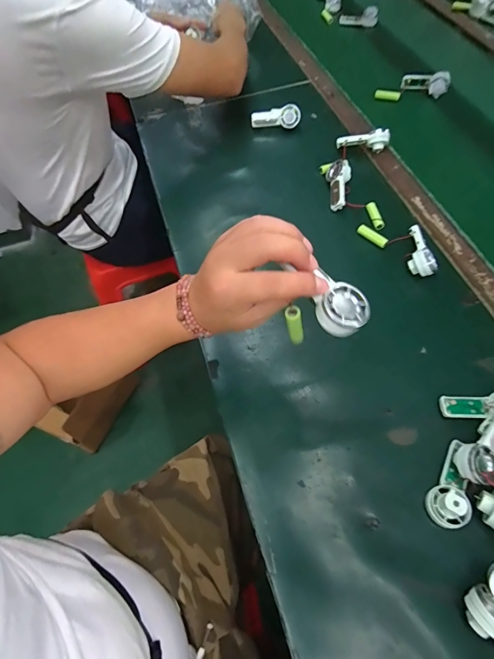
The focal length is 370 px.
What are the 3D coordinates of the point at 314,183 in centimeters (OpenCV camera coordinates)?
(12.1, -26.2, 65.8)

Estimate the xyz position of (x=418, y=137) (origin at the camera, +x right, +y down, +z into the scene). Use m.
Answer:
(0.355, -0.398, 0.762)

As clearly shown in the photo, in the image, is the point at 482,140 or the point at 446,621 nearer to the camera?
the point at 446,621

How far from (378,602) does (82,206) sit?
2.673 ft

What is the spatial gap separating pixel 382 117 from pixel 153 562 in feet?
2.96

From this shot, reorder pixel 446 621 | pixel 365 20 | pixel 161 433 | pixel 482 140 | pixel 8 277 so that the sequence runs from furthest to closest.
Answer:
1. pixel 8 277
2. pixel 161 433
3. pixel 365 20
4. pixel 482 140
5. pixel 446 621

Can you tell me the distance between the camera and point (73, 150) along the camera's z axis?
0.67 meters

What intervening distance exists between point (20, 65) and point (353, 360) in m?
0.60

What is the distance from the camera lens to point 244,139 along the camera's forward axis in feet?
2.39

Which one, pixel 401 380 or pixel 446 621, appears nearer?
pixel 446 621

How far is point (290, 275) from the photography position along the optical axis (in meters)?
0.28

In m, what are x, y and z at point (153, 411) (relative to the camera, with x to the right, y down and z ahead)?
(-0.314, 0.274, 1.227)

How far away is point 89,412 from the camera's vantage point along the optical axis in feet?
3.42

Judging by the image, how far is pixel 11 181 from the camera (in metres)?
0.70

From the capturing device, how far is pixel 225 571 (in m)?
0.49

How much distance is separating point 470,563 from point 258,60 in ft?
3.33

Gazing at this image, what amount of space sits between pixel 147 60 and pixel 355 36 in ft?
2.14

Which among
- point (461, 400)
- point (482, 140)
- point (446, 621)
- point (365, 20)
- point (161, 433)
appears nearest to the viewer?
point (446, 621)

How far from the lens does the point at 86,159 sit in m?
0.70

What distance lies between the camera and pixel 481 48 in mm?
905

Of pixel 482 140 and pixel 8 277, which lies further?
pixel 8 277

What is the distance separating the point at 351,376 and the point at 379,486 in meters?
0.13

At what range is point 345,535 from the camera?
38.3 centimetres
